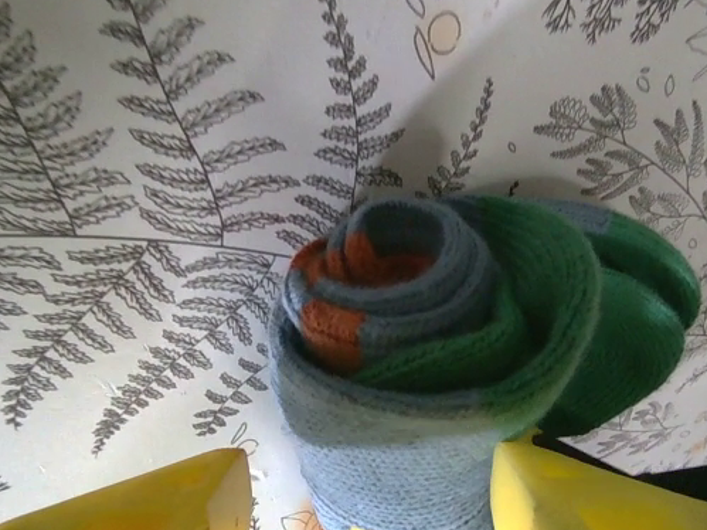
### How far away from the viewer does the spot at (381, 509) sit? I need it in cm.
About 11.1 cm.

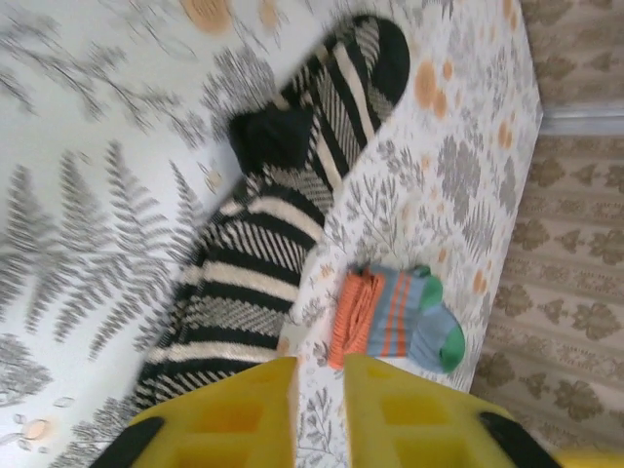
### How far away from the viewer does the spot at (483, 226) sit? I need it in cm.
About 60.1 cm.

